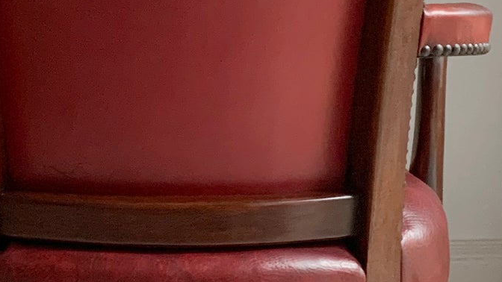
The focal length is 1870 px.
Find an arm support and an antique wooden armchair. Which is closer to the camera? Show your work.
Arm support: at (432, 77), depth ≈ 212.6 cm
Antique wooden armchair: at (178, 92), depth ≈ 172.7 cm
Depths: 172.7 < 212.6
Closer to the camera: antique wooden armchair
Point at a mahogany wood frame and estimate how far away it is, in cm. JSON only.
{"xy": [196, 218], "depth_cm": 174.5}
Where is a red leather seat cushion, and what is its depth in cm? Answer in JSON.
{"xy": [180, 277], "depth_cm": 174.6}
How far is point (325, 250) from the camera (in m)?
1.78
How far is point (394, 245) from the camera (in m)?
1.79
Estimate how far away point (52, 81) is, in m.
1.74
